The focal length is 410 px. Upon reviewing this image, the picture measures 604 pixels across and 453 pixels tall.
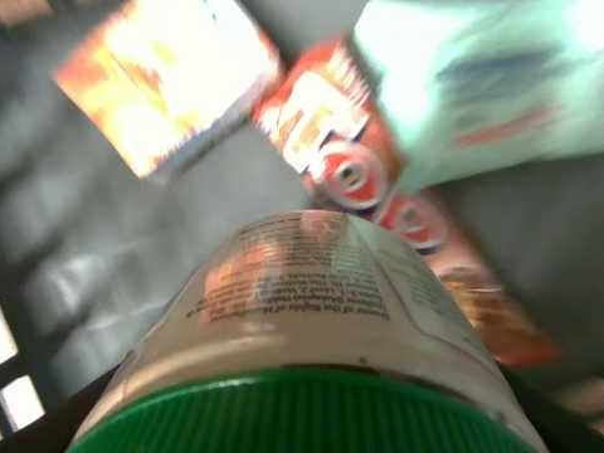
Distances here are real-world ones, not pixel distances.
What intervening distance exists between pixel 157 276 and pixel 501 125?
167 millimetres

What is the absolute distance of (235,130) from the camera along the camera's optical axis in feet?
0.615

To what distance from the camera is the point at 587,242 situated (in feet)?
0.659

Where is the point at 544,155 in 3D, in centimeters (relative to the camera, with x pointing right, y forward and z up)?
(10.7, 18.0, 3.2)

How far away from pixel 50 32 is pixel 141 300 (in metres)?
0.122

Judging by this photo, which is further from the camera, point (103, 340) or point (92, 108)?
point (103, 340)

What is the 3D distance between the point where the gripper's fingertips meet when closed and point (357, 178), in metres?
0.100

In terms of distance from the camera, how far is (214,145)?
187mm

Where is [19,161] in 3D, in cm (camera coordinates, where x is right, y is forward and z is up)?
(-12.5, 18.0, 2.9)

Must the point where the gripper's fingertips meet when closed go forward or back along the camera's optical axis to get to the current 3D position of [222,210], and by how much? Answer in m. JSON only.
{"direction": "forward", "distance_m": 0.096}

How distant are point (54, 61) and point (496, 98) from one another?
0.623ft

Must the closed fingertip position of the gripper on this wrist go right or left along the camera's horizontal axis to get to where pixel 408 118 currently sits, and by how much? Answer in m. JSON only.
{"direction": "right", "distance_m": 0.046}

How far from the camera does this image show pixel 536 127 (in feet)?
0.567

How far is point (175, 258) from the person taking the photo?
0.629 feet

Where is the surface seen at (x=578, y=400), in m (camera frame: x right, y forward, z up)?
(0.127, 0.185, -0.080)

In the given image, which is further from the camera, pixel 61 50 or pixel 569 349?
pixel 569 349

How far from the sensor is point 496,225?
0.650 feet

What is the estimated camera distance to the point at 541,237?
0.200 m

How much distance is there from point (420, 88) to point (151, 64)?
0.108m

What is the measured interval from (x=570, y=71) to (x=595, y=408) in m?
0.148

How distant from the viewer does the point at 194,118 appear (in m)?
0.159

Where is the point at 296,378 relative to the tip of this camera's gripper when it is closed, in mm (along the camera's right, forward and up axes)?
(0, -44, 15)

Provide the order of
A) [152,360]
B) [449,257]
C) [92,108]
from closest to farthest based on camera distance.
[152,360] < [92,108] < [449,257]

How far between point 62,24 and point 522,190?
0.720 ft

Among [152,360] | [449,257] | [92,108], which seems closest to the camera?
[152,360]

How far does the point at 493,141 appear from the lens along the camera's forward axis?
6.80 inches

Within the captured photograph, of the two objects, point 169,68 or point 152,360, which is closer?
point 152,360
